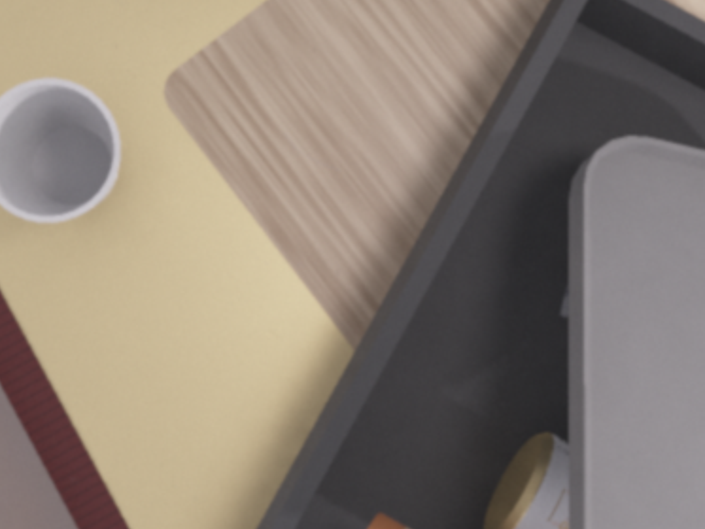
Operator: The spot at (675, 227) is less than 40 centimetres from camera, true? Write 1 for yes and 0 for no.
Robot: 0
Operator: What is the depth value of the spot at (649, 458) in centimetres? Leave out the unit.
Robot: 62.6
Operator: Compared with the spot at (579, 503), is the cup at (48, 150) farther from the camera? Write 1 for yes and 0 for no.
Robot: 1
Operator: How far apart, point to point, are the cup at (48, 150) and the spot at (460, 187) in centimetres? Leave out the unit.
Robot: 23.1
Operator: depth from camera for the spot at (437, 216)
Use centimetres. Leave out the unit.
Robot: 70.0
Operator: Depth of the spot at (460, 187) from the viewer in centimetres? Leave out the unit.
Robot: 66.9
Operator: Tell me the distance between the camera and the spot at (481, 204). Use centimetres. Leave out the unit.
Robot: 74.3
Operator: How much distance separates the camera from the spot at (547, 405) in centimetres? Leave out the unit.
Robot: 74.3
